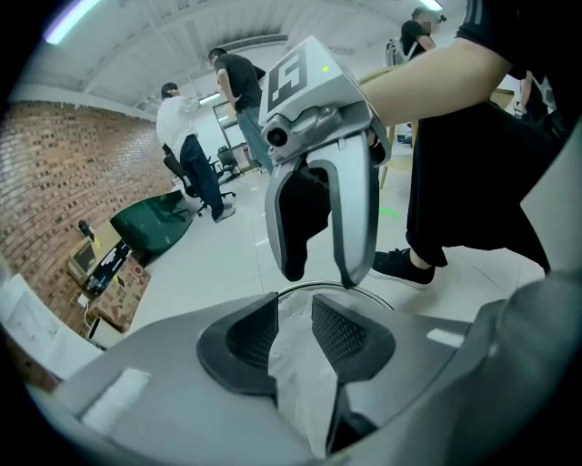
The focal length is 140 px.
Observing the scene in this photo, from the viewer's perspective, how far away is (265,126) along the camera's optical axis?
0.116 metres

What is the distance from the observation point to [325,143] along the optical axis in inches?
4.29

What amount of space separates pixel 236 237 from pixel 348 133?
1082 mm

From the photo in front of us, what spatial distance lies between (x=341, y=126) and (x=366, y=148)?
0.031 metres

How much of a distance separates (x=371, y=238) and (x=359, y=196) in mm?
33

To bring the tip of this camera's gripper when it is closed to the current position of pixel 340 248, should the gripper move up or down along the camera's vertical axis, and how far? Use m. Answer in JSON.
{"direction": "up", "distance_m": 0.038}

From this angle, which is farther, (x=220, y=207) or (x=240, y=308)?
(x=220, y=207)

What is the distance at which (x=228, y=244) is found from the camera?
99.8cm

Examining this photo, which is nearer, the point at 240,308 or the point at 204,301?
the point at 240,308

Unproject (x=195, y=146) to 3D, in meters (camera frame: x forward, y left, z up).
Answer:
(1.111, 1.014, 0.852)

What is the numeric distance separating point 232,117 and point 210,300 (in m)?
5.034

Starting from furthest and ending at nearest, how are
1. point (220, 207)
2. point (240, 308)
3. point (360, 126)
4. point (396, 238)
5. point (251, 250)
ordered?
point (220, 207)
point (251, 250)
point (396, 238)
point (360, 126)
point (240, 308)

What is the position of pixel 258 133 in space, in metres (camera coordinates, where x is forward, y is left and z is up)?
(1.133, 0.330, 0.907)

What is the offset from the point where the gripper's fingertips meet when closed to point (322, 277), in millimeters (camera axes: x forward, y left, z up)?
(455, -116, -156)

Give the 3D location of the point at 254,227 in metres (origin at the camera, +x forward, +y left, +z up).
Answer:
(1.076, 0.314, 0.004)

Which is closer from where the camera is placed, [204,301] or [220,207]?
[204,301]

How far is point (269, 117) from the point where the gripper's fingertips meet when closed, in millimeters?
170

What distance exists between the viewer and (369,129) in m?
0.094

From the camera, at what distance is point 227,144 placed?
380.5 centimetres

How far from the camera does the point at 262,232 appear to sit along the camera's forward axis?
0.989 meters

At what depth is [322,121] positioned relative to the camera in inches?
4.00

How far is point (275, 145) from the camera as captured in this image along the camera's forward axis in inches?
4.91

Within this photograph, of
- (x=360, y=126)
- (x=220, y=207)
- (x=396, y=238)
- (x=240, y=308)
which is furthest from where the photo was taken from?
(x=220, y=207)

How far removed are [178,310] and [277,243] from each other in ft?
3.017

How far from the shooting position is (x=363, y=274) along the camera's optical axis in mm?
95

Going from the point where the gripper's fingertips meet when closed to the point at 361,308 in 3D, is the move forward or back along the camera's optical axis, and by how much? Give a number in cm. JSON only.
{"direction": "back", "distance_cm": 4.6}
